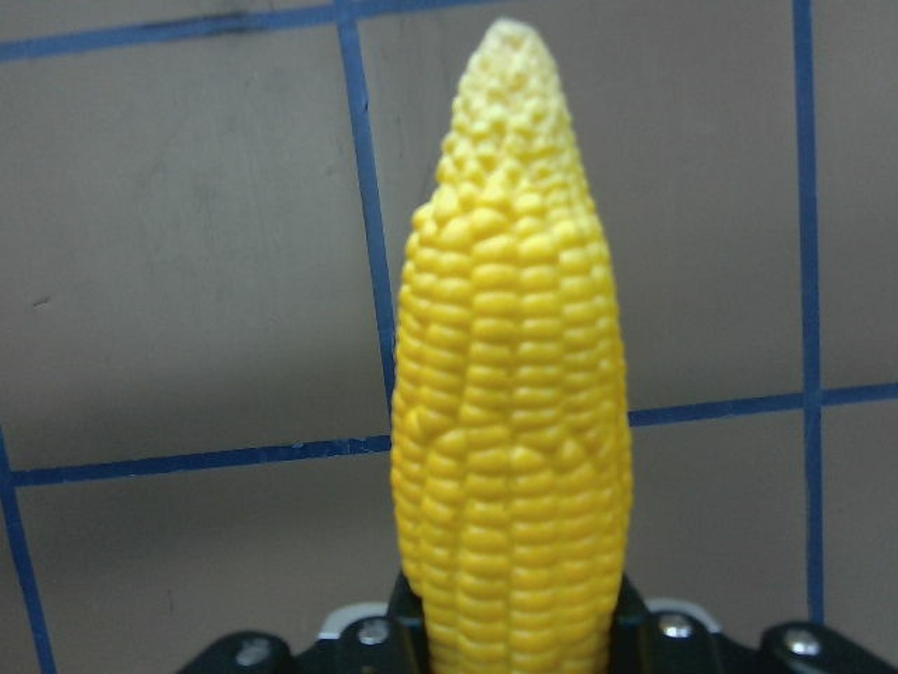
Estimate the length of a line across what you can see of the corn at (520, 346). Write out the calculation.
True size ≈ 3.8 cm
Opposite edges: (397, 346), (622, 346)
Size in pixels = 622 - 397 = 225 px
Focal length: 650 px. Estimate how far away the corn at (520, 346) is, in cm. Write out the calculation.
Depth = focal length × true size / size in pixels = 650 × 3.8 / 225 = 11.0 cm
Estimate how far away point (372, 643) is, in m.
0.108
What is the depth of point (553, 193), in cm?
10.2
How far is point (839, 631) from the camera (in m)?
0.394
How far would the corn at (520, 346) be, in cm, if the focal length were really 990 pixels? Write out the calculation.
Depth = focal length × true size / size in pixels = 990 × 3.8 / 225 = 16.7 cm
